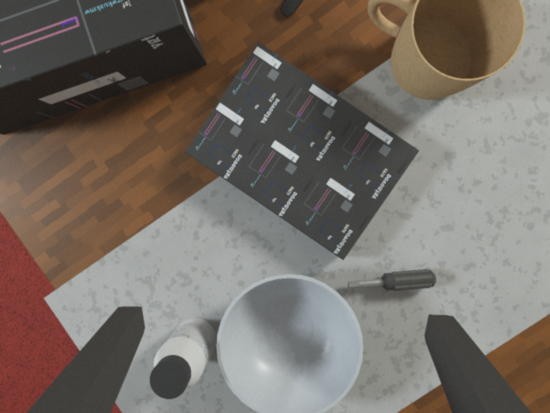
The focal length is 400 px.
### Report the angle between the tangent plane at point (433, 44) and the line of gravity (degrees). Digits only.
90

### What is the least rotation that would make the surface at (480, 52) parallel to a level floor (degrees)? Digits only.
84

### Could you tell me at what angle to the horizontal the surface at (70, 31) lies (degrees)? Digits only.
0

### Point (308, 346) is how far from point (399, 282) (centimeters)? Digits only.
11

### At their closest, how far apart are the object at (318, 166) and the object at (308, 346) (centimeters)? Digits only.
3

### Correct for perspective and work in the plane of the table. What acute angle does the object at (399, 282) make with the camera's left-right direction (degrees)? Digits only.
5

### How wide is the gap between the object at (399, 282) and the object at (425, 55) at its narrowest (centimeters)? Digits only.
16

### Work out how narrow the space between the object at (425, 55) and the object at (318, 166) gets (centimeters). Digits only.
4

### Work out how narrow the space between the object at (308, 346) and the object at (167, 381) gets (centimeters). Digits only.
1

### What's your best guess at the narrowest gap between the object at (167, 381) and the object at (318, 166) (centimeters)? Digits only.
13

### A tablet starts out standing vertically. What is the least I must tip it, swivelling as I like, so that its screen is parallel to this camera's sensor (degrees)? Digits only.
88

